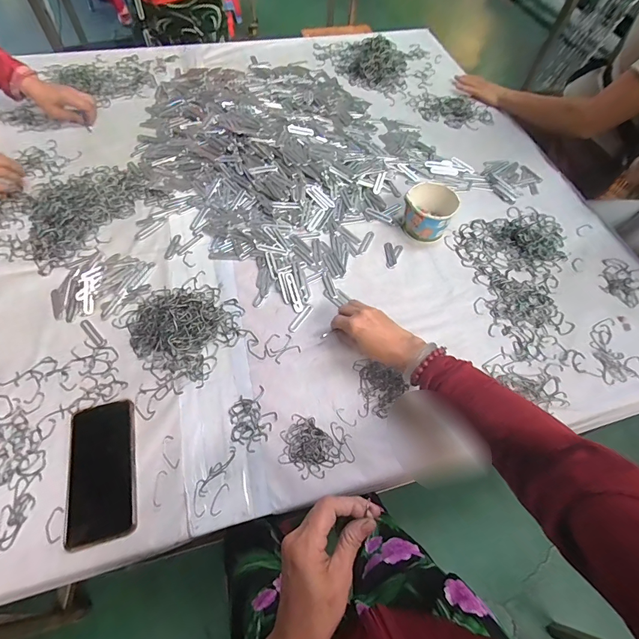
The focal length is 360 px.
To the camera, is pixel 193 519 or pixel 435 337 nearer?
pixel 193 519

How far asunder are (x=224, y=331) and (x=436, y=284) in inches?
14.66

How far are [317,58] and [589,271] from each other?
911 mm

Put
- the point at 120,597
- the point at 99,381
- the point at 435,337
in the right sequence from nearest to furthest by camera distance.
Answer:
the point at 99,381, the point at 435,337, the point at 120,597

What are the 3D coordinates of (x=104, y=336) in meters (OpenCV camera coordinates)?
(-0.335, 0.027, 0.567)

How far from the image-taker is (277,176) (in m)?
0.717

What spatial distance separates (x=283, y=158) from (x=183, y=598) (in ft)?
3.968

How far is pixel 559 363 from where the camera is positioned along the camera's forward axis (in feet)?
1.921

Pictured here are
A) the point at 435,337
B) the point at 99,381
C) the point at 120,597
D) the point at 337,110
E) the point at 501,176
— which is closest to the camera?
the point at 99,381

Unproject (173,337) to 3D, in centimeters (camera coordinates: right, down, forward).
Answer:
(-21.9, 2.7, 54.6)

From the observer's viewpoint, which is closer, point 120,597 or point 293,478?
point 293,478

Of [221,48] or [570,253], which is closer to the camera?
[570,253]

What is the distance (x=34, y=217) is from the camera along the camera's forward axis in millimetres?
687

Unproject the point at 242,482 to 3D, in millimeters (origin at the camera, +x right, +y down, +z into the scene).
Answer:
(-99, 211, 470)

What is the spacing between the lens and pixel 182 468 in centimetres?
47.6

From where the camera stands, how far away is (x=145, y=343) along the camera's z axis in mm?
550

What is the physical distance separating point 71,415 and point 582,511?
591 mm

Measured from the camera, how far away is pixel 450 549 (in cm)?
122.2

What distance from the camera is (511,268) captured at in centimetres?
67.9

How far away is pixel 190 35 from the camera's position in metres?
1.117

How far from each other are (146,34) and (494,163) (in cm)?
105.0

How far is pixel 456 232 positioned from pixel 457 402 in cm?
42.3

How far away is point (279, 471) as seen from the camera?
0.478 m
